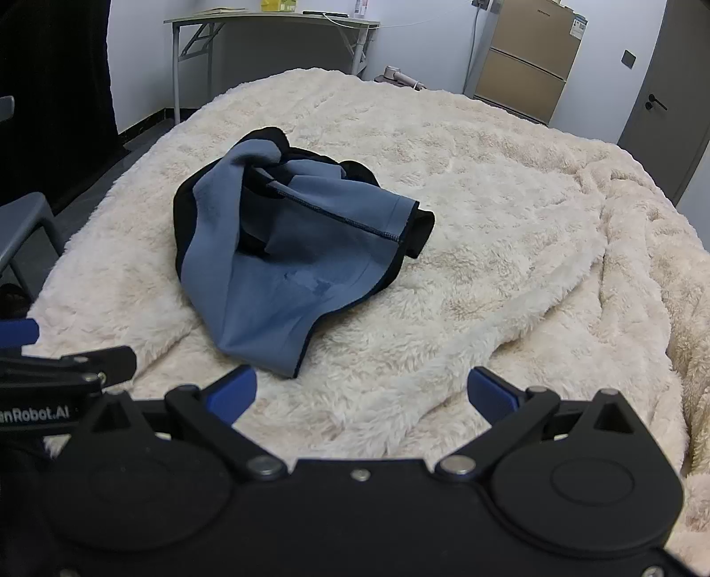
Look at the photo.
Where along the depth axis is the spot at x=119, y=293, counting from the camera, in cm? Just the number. 25.5
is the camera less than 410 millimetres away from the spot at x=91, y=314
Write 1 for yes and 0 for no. 1
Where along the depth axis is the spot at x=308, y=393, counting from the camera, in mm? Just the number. 237
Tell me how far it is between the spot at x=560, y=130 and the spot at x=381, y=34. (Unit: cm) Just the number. 107.0
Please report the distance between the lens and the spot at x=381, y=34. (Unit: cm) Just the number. 125.9
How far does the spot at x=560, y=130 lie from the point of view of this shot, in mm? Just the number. 1426
